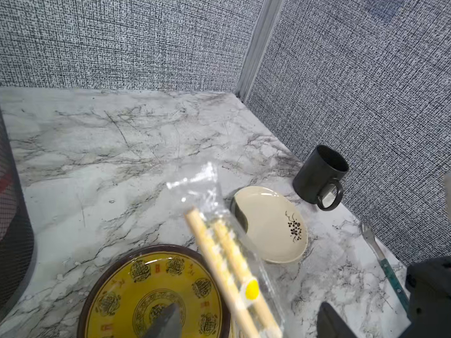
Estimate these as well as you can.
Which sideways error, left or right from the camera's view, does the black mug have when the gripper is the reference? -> right
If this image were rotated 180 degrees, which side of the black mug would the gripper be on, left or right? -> right
